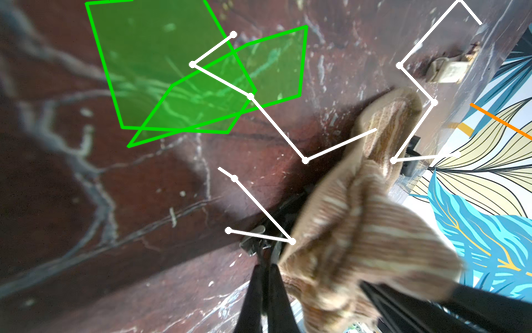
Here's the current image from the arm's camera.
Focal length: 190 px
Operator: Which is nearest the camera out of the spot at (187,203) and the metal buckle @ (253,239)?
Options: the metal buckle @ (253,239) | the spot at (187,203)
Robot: the spot at (187,203)
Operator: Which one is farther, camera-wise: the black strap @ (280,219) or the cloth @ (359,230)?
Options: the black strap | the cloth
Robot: the black strap
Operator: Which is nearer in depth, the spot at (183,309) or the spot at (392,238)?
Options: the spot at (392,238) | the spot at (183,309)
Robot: the spot at (392,238)
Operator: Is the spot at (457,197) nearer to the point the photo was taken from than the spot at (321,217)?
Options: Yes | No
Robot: No
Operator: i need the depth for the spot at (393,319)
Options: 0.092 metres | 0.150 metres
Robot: 0.092 metres
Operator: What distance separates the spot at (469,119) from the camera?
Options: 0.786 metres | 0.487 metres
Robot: 0.487 metres
